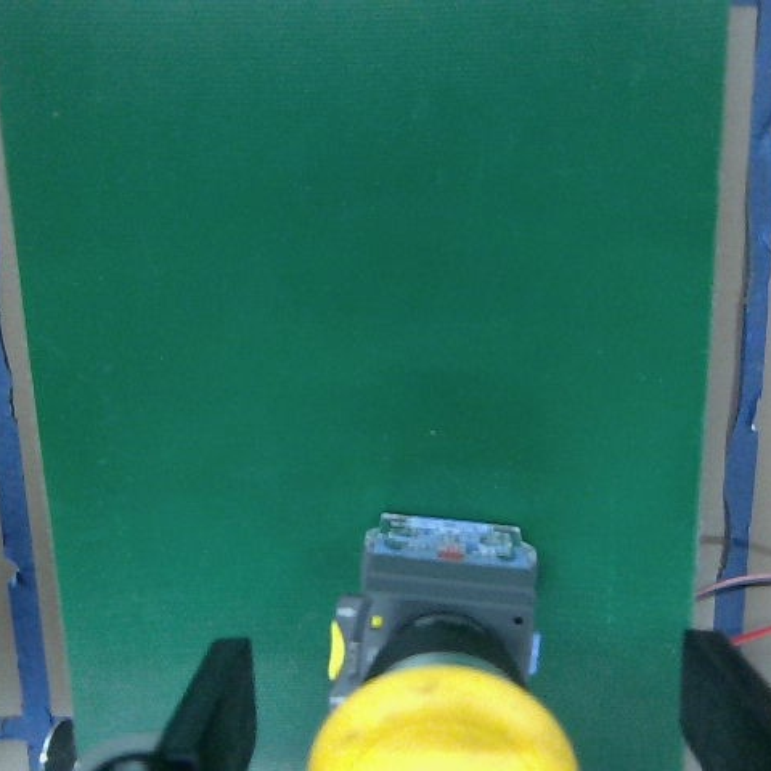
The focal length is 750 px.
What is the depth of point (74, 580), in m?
0.172
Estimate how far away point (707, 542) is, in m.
0.245
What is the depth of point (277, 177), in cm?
15.5
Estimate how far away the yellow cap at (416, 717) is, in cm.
13.5
